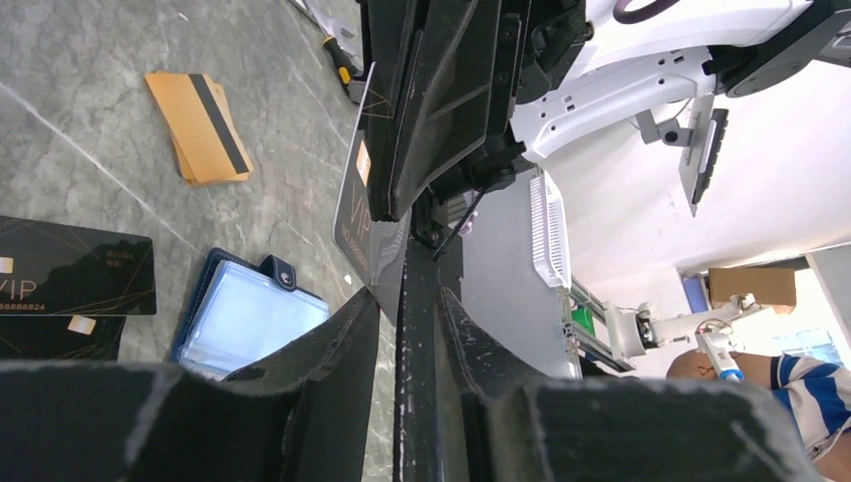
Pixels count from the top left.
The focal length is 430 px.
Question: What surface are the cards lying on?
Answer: A grey marble-patterned surface

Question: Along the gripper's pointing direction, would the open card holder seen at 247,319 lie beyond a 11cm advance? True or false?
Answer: False.

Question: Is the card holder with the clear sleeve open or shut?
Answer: Open

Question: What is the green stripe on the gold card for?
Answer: The stripe is black, not green

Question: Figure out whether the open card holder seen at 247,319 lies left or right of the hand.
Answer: I'd say left.

